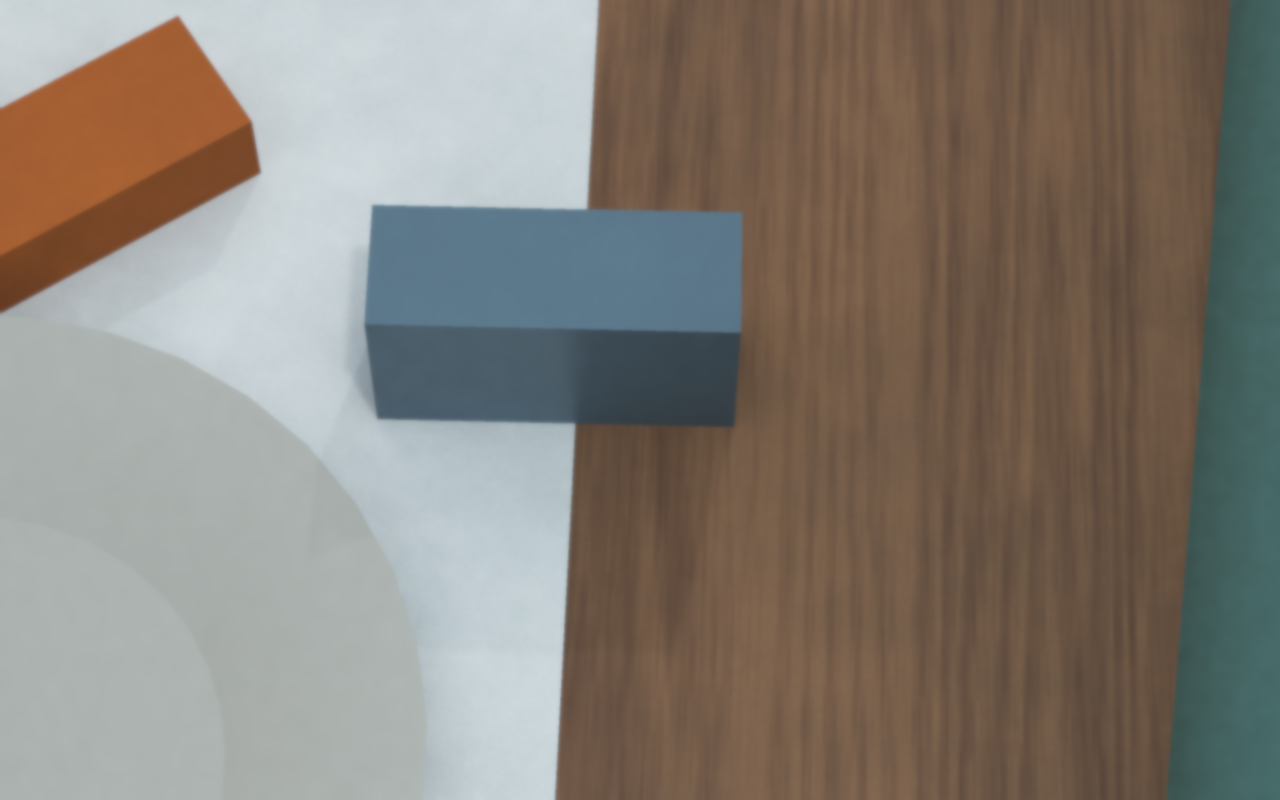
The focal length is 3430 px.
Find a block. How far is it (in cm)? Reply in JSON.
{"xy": [554, 315], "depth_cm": 79.4}
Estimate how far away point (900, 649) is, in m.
0.811
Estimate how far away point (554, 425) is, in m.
0.837
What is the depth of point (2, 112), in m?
0.846
